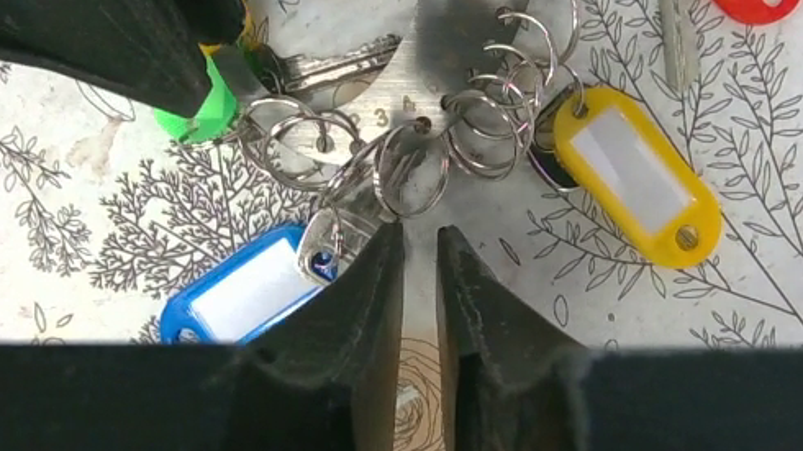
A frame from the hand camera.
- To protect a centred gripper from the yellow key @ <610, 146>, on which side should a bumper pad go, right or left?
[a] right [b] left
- [a]
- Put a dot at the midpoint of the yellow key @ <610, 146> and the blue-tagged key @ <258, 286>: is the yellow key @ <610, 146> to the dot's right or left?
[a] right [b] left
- [a]
